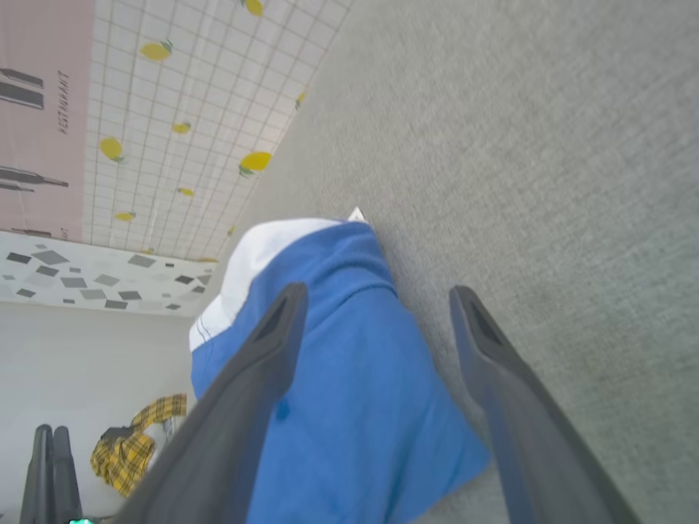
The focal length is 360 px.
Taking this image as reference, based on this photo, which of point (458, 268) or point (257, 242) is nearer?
point (458, 268)

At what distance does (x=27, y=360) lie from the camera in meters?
1.707

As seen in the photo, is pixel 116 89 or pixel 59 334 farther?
pixel 59 334

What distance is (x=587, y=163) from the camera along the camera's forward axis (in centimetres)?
12.0

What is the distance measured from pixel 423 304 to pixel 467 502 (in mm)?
88

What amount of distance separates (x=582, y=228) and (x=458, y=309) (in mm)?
63

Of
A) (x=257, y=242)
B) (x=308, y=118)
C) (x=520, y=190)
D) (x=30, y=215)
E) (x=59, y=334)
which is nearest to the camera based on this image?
(x=520, y=190)

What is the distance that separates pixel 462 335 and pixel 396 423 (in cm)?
6.2

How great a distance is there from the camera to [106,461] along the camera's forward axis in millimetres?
1389

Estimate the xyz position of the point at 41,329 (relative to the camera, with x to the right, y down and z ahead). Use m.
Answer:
(-1.527, 0.334, 1.802)

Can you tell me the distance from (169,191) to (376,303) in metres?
1.118

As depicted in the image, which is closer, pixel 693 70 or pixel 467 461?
pixel 693 70

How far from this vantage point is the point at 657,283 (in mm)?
102

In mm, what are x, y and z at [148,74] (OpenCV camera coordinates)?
(-442, -414, 799)

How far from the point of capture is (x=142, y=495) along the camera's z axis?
0.055 m

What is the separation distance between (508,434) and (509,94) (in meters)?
0.140

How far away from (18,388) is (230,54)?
182.8cm

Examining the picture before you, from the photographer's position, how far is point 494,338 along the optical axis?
8.3 centimetres

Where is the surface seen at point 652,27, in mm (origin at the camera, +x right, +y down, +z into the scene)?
(98, -76, 108)

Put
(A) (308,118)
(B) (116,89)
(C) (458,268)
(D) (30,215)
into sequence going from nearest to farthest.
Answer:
(C) (458,268), (A) (308,118), (B) (116,89), (D) (30,215)

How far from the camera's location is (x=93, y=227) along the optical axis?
46.43 inches

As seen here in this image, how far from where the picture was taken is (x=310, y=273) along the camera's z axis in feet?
0.567

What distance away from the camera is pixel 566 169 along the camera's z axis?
12.6 centimetres
